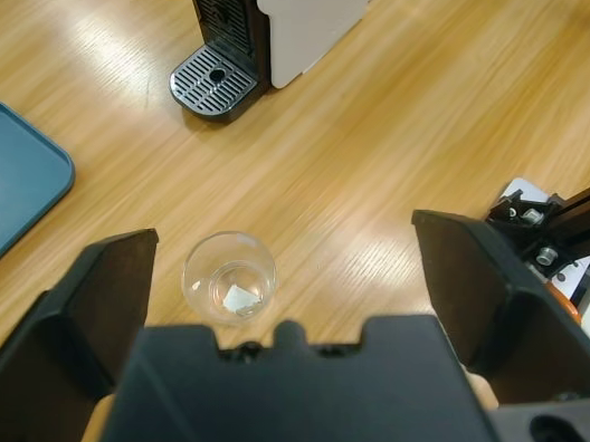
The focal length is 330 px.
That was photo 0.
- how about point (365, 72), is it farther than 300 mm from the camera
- yes
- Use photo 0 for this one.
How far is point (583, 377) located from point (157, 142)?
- 402 mm
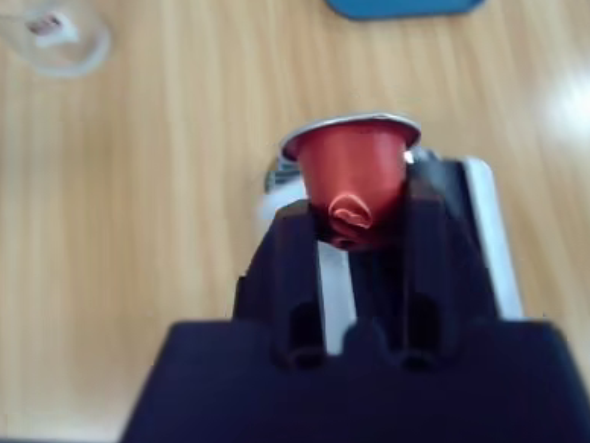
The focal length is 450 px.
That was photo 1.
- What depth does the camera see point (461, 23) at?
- 406 mm
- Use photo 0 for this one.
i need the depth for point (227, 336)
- 310 mm
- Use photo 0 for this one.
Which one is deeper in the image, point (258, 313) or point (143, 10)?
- point (143, 10)
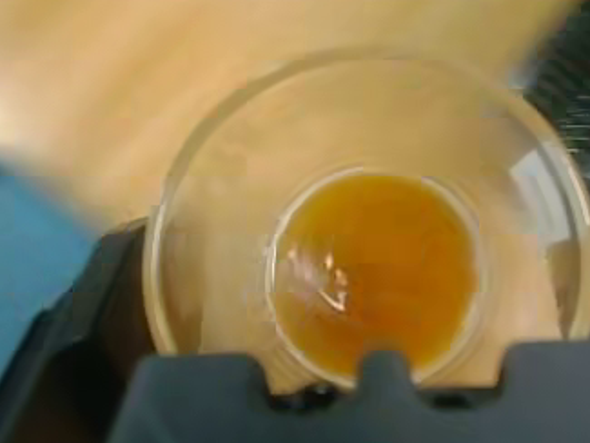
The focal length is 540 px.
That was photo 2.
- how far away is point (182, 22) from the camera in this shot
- 252 mm
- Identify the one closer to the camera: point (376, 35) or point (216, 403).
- point (216, 403)
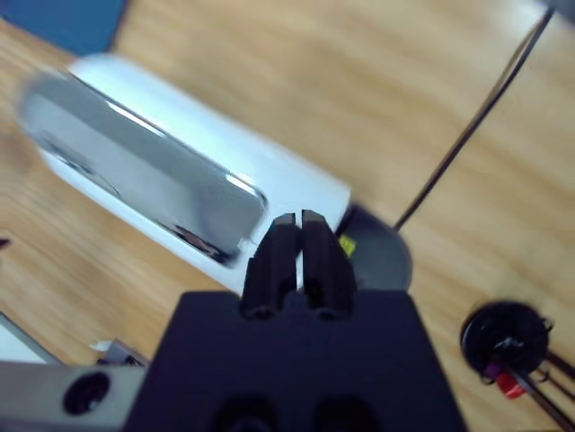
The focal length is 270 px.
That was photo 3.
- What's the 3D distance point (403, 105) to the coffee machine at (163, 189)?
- 304 mm
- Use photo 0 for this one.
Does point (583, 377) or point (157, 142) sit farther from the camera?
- point (157, 142)
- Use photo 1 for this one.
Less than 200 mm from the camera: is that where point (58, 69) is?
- no
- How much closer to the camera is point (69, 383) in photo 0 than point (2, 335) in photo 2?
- 171 mm
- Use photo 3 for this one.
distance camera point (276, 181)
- 157 mm
